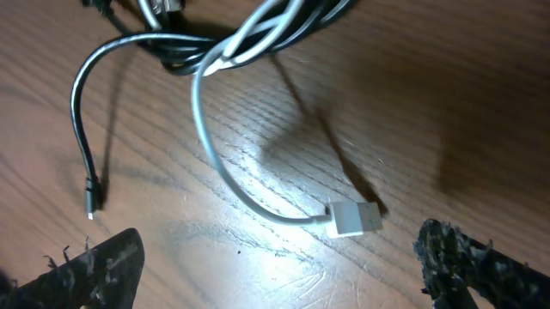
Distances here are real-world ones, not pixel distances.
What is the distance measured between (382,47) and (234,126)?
0.074 m

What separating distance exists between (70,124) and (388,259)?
0.665 ft

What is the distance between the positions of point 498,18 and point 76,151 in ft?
0.753

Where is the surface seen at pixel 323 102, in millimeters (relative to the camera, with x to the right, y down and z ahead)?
(22, -22, 120)

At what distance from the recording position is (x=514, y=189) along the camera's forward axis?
10.3 cm

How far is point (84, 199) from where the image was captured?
19.2cm

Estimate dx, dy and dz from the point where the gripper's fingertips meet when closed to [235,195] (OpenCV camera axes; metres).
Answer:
(-0.019, -0.013, 0.050)

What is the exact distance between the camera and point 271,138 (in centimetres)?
13.2

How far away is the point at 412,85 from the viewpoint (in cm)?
10.6

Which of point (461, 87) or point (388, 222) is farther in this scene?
point (388, 222)

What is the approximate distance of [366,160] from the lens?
119mm

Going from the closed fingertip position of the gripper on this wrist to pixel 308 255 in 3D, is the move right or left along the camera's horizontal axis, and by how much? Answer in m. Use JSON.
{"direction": "right", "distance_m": 0.018}

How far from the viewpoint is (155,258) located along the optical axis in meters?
0.181

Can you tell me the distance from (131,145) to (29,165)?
0.106m

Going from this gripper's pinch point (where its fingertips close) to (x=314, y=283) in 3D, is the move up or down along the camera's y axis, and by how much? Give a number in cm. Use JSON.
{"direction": "down", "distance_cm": 3.2}

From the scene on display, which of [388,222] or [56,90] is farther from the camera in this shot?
[56,90]

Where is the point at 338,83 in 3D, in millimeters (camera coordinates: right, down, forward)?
(27, -29, 116)

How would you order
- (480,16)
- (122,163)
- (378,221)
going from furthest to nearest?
(122,163)
(378,221)
(480,16)

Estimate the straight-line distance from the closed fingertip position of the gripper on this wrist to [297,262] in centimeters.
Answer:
5.5

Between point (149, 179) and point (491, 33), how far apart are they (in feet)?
0.572

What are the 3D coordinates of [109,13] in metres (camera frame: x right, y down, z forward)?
(-0.085, -0.073, 0.143)

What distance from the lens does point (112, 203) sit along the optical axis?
18.3 centimetres

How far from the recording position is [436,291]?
0.077m

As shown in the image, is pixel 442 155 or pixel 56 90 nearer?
pixel 442 155

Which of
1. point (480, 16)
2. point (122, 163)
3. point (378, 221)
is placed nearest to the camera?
point (480, 16)

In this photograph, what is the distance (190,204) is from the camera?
0.523 ft

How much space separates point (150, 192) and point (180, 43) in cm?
9.1
